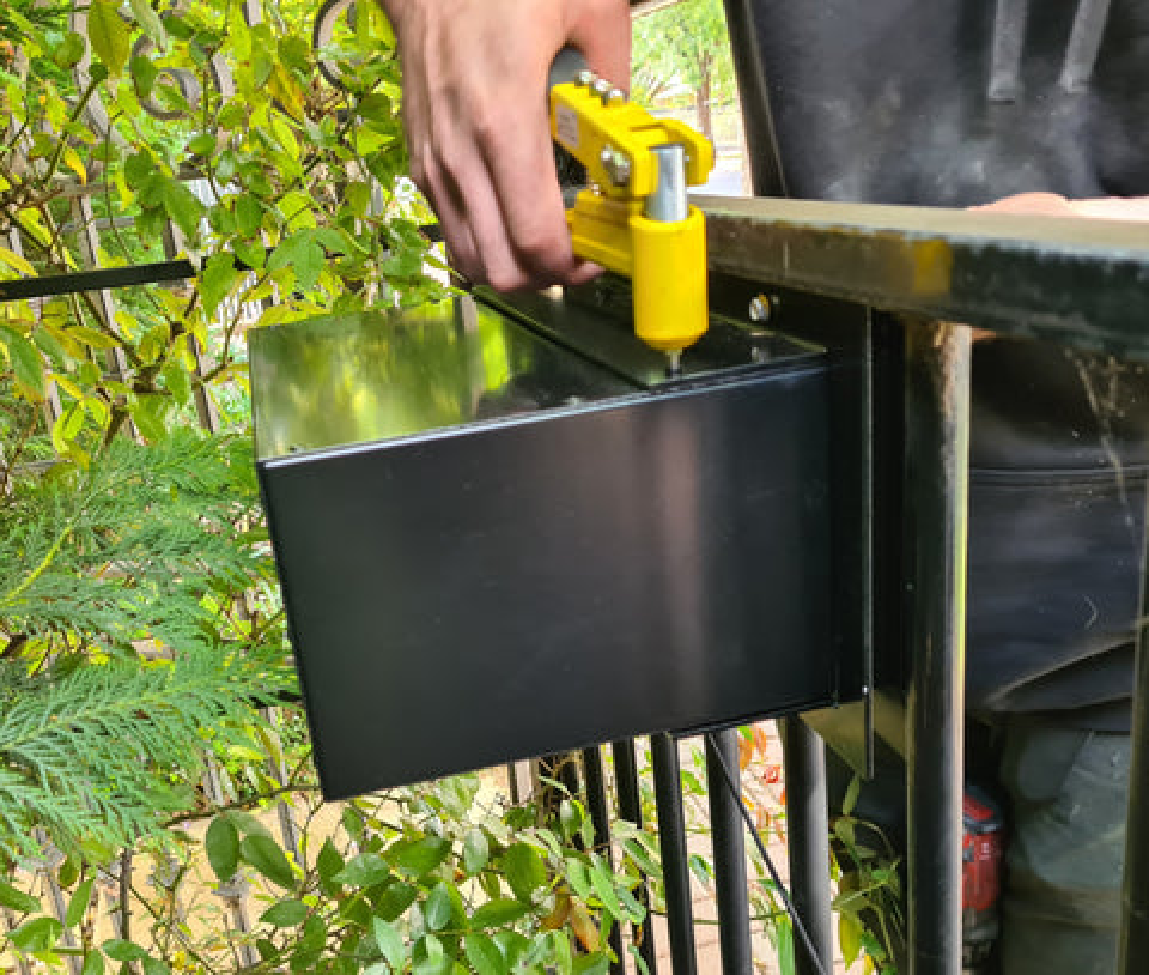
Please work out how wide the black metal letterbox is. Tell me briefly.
I'd estimate 245 millimetres.
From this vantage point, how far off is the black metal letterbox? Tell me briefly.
Around 683 millimetres.
